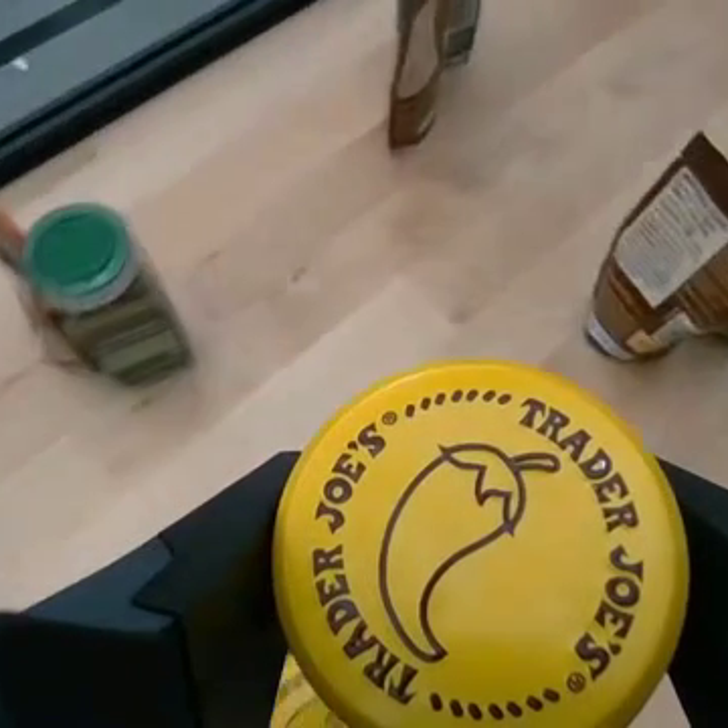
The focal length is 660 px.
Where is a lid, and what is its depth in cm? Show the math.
Location: (480, 567)
Edges: (273, 546), (684, 542)
Apparent size = sqrt((684 - 273)^2 + (546 - 542)^2) = 411 px
Physical size: about 4.8 cm
Distance from the camera = focal length * physical size / apparent size = 660 * 4.8 / 411 = 7.7 cm
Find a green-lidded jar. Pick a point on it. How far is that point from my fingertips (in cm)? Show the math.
Where the fingertips would meet: at (450, 486), depth: about 11.0 cm
Green-lidded jar: at (89, 276), depth: about 26.3 cm
Forward = object depth - fingertip depth = 26.3 - 11.0 = 15.3 cm
Right of the fingertips: about -13.1 cm
Down from the fingertips: about -5.7 cm
Total distance = sqrt(forward^2 + right^2 + down^2) = sqrt(15.3^2 + (-13.1)^2 + (-5.7)^2) = 20.9 cm
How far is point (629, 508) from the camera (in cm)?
7.5
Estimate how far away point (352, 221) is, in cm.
40.2
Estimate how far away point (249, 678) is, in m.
0.08
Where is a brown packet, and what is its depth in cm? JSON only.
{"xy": [710, 259], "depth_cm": 30.0}
